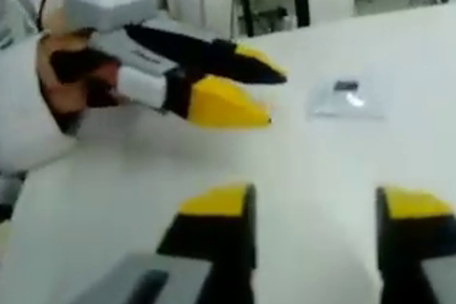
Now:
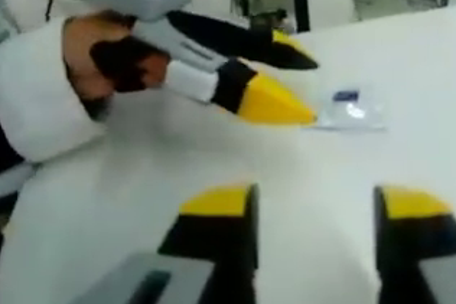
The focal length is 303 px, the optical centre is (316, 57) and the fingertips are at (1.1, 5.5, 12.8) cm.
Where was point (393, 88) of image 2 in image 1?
[391, 82]
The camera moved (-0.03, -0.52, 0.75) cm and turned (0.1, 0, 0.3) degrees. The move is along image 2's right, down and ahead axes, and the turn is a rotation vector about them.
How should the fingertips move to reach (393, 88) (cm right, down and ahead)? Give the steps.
Match in image 1: (391, 82)
Lens distortion: small
With the camera's turn undone = (391, 82) rotated by (-0.1, 0, -0.3) degrees = (391, 82)
Disparity in y = 82 - 88 = -6 px, too small to triangulate
Depth by eye ≈ 27.4 cm
Right of the camera = (x - centre x) × depth / focal length = (393 - 316) × 27.4 / 303 = 7.0 cm
Down from the camera = (y - centre y) × depth / focal length = (88 - 57) × 27.4 / 303 = 2.8 cm
Offset = (right, down, depth) - fingertips = (7.0, 2.8, 27.4) - (1.1, 5.5, 12.8) = (5.9, -2.7, 14.6) cm
Would closing now pinch that exact spot? no
